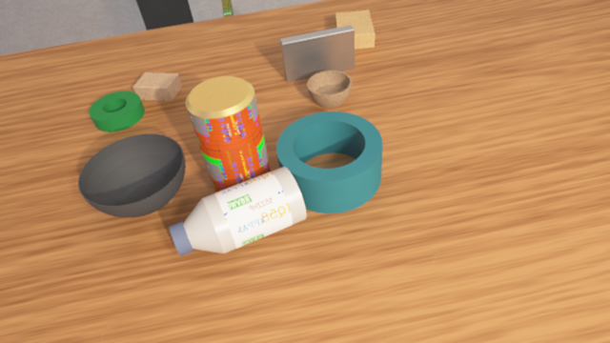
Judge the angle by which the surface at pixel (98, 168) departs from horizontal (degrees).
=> 72
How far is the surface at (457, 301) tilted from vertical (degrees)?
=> 90
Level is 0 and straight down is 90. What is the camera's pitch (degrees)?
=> 44
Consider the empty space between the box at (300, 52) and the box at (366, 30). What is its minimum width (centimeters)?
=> 4.0
